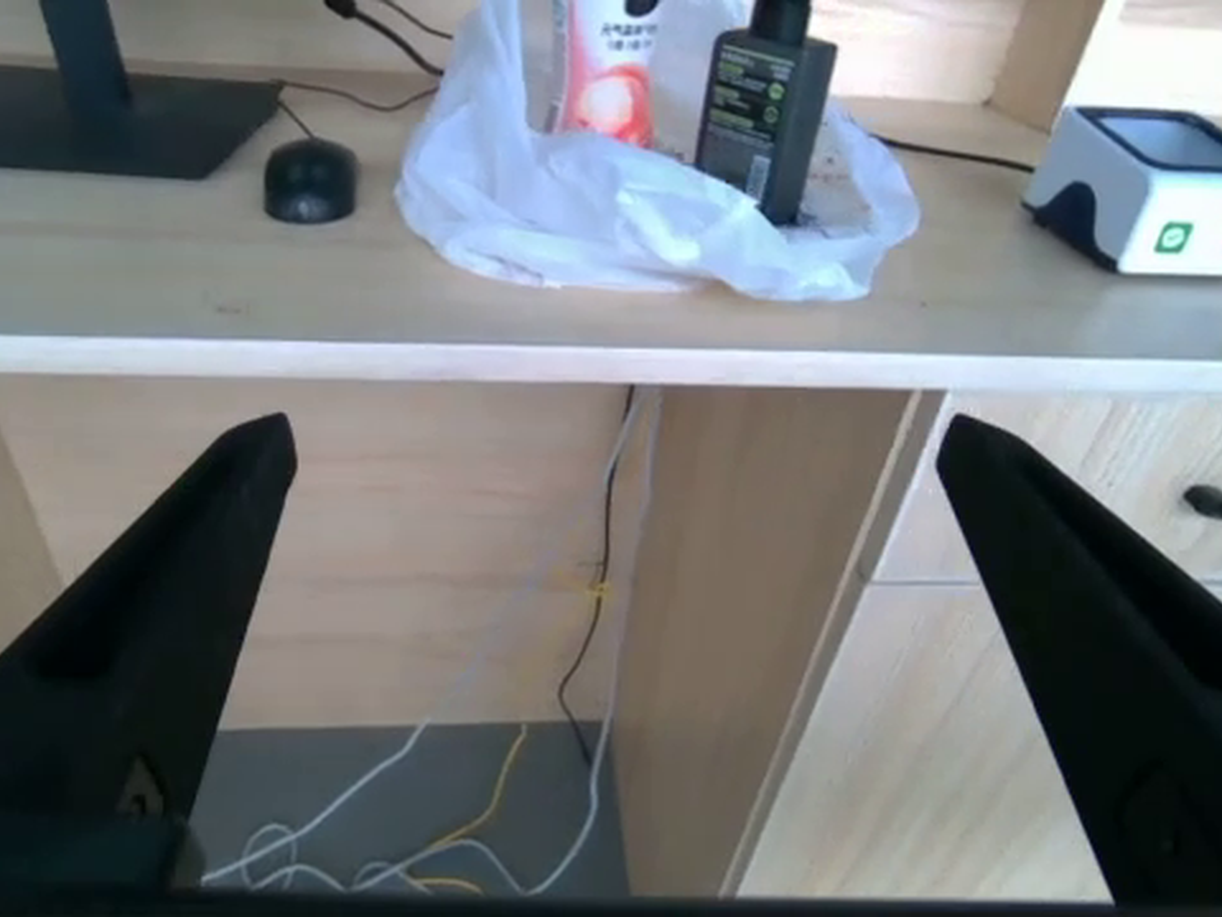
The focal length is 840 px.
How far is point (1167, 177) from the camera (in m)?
0.462
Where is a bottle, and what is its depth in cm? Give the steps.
Pixel: (770, 64)
Edge pixels: (707, 92), (821, 119)
Size in pixels = √((821 - 707)² + (119 - 92)²) = 117 px
True size ≈ 6.8 cm
Depth = focal length × true size / size in pixels = 840 × 6.8 / 117 = 48.8 cm
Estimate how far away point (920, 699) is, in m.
0.566
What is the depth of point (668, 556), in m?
0.923
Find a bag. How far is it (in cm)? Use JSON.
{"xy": [548, 207], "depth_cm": 41.3}
